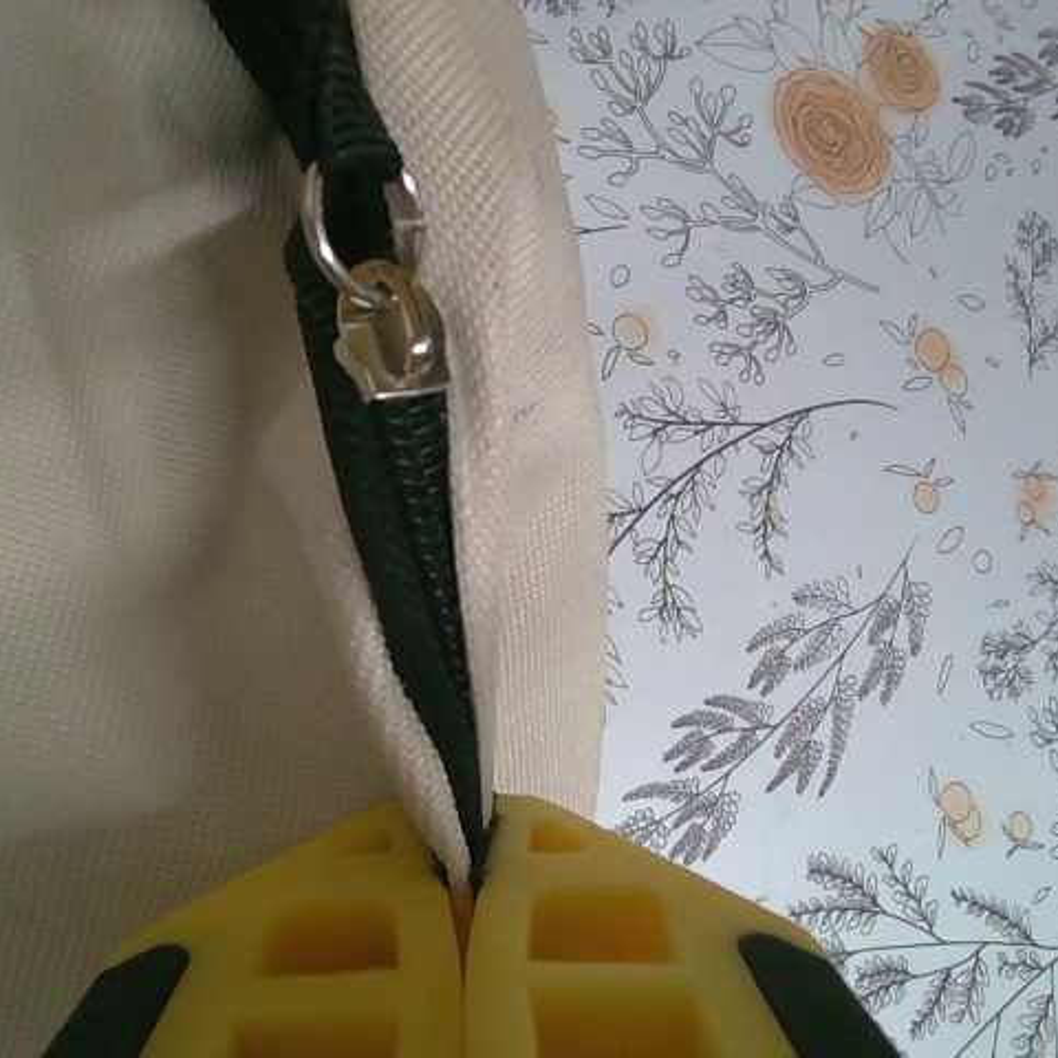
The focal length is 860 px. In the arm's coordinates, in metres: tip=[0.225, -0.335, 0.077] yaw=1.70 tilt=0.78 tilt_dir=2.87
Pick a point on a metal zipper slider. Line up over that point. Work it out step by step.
Metal zipper slider: at (380, 331)
Spot straight below the gripper: (334, 812)
Gap right in the image ≈ -0.018 m, ignoring height (the point only appears right of the landing spot because of the viewpoint)
Gap up in the image ≈ 0.044 m
Image right, in the arm's axes = (cos(yaw), sin(yaw)) = (cos(1.70), sin(1.70)) = (-0.129, 0.992)
Image up, in the arm's axes = (-sin(yaw), cos(yaw)) = (-0.992, -0.129)
Move = gap right × image right + gap up × image up = -0.018 × (-0.129, 0.992) + 0.044 × (-0.992, -0.129) = (-0.041, -0.024) m
Goal = tip + move = (0.225, -0.335) + (-0.041, -0.024) = (0.184, -0.359) m
Distance to move = √((-0.041)² + (-0.024)²) = 0.048 m
Already lined up (within 0.02 m)? 0.048 ≥ 0.02, so no
